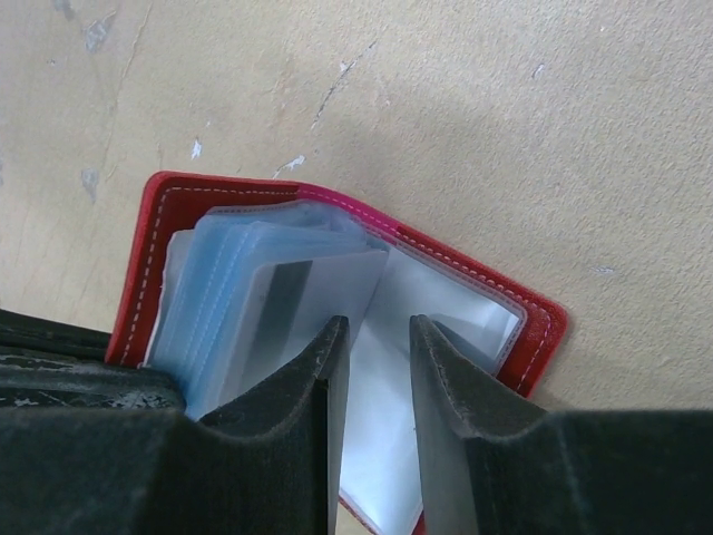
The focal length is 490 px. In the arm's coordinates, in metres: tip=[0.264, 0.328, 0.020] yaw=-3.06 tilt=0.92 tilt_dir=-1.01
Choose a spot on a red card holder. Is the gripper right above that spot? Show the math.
Red card holder: at (179, 195)
Spot straight below the gripper: (395, 319)
Error right in the image ~ -0.018 m
Error up in the image ~ 0.039 m
Image right, in the arm's axes = (cos(yaw), sin(yaw)) = (cos(-3.06), sin(-3.06)) = (-0.997, -0.082)
Image up, in the arm's axes = (-sin(yaw), cos(yaw)) = (0.082, -0.997)
Move = error right * image right + error up * image up = -0.018 * (-0.997, -0.082) + 0.039 * (0.082, -0.997) = (0.021, -0.037) m
New position = tip + move = (0.264, 0.328) + (0.021, -0.037) = (0.285, 0.291) m
Distance to move = sqrt(0.021**2 + (-0.037)**2) = 0.043 m
Lined up (within 0.02 m)? 0.043 >= 0.02, so no
